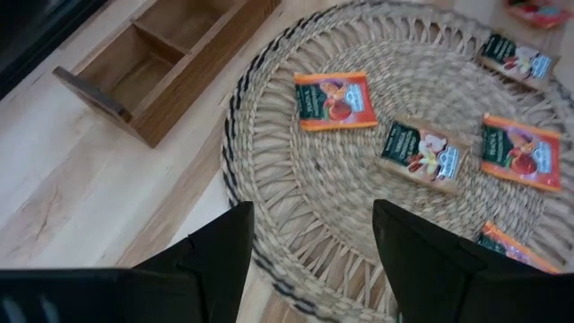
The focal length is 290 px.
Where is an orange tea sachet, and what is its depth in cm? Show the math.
Pixel: (334, 99)
Opposite edges: (298, 102), (369, 97)
Span in pixels = sqrt((369 - 298)^2 + (102 - 97)^2) = 71 px
Real span ≈ 7.2 cm
Distance from the camera = focal length * real span / span in pixels = 290 * 7.2 / 71 = 29.4 cm
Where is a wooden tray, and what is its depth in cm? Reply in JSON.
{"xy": [142, 76], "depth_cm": 29.0}
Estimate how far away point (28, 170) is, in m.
0.260
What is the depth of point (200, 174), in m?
0.266
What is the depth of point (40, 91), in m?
0.287
